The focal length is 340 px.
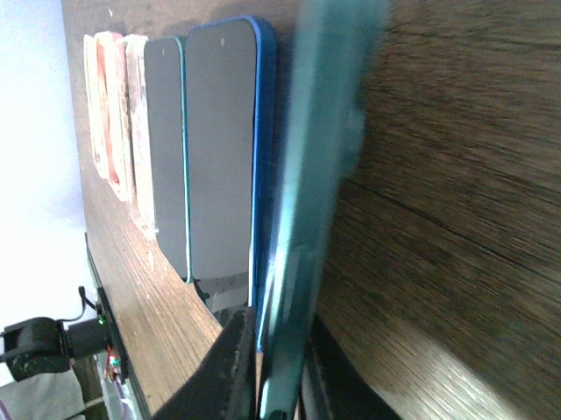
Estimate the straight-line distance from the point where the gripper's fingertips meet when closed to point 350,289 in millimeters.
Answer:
28

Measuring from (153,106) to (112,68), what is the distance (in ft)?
0.45

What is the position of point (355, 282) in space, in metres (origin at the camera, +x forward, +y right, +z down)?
(0.108, 0.024, 0.023)

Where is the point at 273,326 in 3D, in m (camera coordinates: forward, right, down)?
(0.074, -0.001, 0.025)

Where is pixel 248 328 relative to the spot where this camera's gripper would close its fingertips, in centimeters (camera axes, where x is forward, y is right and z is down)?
(-1.3, -0.9, -0.6)

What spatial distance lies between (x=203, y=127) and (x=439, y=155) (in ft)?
0.37

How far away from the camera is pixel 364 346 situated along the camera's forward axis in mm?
109

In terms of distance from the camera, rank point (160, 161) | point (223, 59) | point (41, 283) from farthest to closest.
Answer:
point (41, 283), point (160, 161), point (223, 59)

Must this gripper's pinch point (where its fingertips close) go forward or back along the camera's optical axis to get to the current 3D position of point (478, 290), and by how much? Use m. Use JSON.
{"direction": "back", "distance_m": 0.018}

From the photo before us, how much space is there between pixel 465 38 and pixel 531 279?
0.05 meters

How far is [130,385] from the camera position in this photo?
53.8 cm

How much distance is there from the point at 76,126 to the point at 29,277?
0.40 m

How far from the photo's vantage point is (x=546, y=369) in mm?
68

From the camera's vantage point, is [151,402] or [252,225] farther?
[151,402]

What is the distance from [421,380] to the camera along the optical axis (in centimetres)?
9.3

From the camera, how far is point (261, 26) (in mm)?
117

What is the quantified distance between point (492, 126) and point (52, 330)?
0.68 metres

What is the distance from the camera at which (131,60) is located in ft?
0.90

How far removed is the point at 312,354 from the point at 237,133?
0.09 metres

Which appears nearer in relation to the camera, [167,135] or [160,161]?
[167,135]

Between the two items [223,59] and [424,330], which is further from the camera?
[223,59]

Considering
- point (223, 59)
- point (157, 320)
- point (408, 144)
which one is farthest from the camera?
point (157, 320)

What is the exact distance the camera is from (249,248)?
0.14m

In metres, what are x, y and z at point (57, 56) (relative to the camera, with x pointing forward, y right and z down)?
(0.663, -0.434, -0.302)

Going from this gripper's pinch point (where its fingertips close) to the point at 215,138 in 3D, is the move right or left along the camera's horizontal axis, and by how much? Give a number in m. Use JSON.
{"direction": "left", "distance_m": 0.030}

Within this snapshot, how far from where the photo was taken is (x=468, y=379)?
0.269 feet

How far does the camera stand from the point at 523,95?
0.213ft
